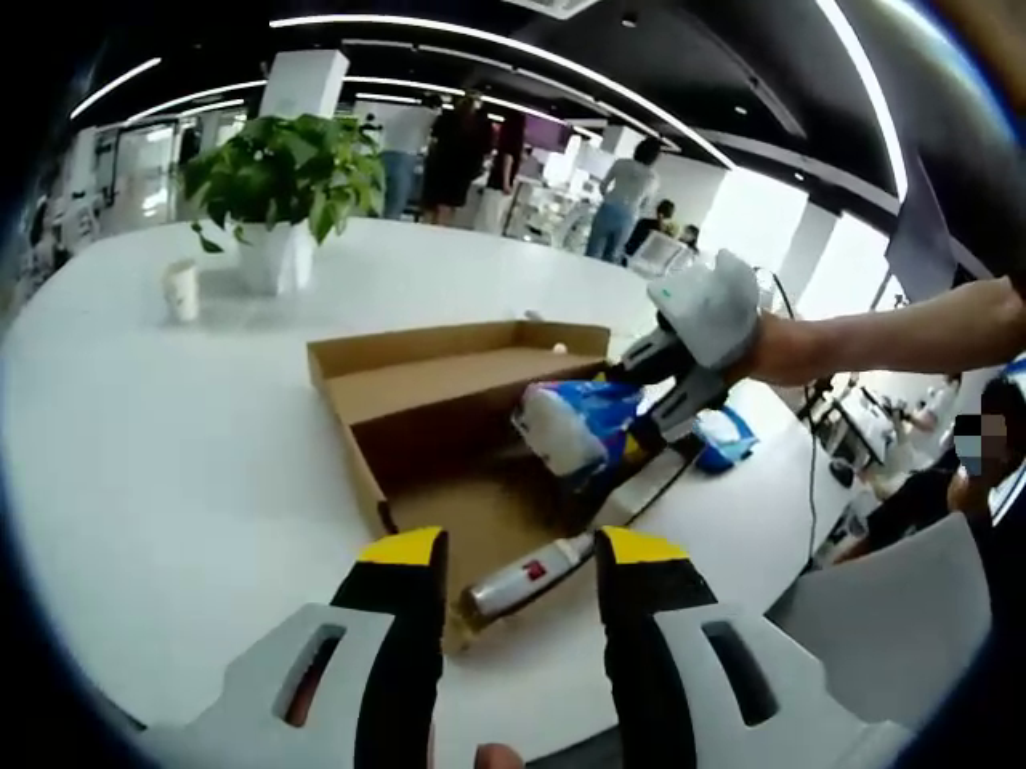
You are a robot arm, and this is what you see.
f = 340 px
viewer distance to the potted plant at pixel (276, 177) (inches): 11.6
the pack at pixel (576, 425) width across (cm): 9.1
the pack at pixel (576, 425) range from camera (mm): 252
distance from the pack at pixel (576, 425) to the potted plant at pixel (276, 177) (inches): 18.8
